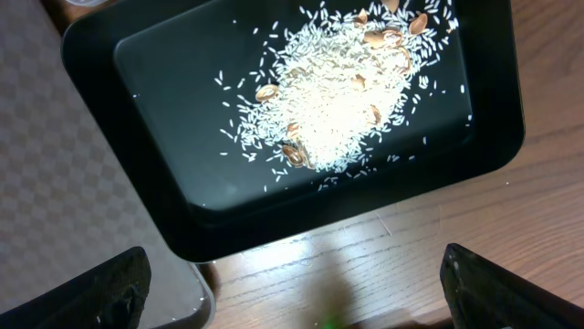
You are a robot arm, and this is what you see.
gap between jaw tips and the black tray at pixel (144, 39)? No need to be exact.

around 21 cm

